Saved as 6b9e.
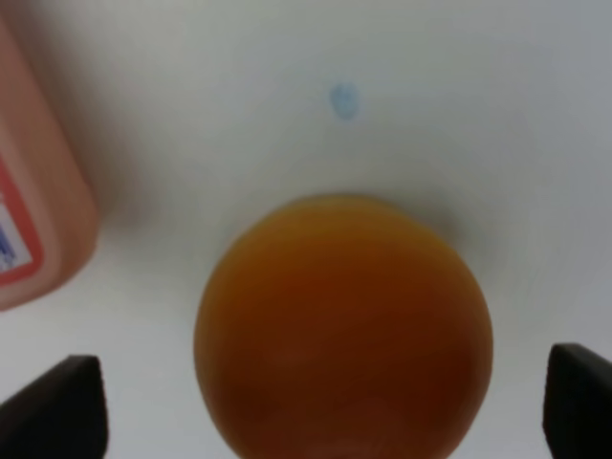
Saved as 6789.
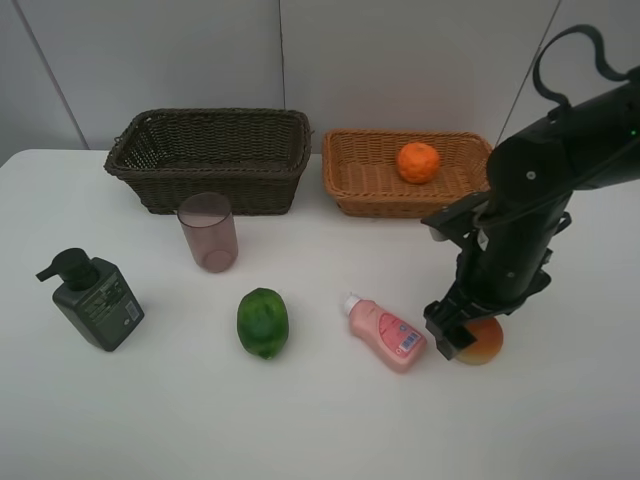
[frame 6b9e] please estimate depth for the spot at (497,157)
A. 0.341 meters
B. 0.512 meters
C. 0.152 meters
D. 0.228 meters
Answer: C. 0.152 meters
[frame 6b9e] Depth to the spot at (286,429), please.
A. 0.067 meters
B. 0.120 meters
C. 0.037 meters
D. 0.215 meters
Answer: B. 0.120 meters
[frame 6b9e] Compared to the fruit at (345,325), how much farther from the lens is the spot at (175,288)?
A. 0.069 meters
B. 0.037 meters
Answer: B. 0.037 meters
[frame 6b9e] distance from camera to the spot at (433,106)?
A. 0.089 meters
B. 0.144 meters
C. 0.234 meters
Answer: B. 0.144 meters
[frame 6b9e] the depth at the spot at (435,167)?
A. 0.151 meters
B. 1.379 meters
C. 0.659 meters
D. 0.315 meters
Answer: A. 0.151 meters
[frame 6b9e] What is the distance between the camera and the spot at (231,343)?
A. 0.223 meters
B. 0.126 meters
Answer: B. 0.126 meters
